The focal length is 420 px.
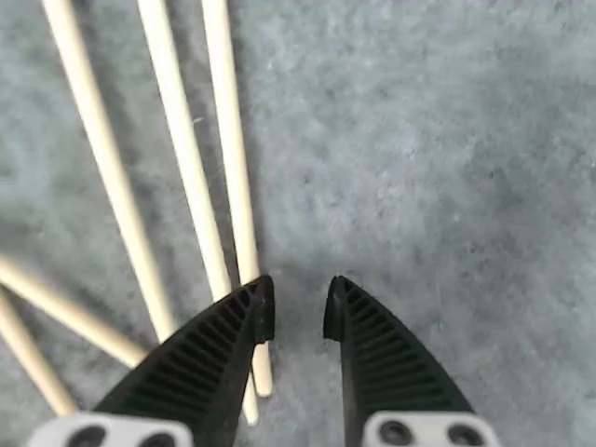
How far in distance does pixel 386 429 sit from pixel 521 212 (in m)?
0.09

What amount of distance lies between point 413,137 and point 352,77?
2.5 cm

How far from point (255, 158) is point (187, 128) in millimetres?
20

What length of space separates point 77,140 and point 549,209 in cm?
14.2

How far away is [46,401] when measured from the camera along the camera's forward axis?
136 millimetres

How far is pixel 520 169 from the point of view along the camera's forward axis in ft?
0.42

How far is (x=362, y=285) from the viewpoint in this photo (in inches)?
5.35

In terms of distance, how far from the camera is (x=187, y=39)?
0.11 meters

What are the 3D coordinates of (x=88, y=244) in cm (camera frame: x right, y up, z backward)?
(-6.3, -0.6, -12.1)

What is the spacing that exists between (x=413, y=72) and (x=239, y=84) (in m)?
0.05

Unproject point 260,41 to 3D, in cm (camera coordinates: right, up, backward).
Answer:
(-1.2, 4.8, -11.0)

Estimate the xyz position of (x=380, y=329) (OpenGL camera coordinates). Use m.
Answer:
(0.018, -0.026, -0.103)

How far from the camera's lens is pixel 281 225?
0.13m

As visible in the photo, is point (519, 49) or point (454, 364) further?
point (454, 364)

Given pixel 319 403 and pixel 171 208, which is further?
pixel 319 403

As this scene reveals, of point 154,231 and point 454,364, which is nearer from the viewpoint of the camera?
point 154,231

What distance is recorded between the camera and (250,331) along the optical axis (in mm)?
109

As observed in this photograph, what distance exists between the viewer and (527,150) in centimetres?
12.8

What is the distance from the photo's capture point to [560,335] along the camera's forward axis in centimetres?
15.2

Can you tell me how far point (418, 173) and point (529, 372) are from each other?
91 millimetres

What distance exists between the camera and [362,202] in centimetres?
12.7
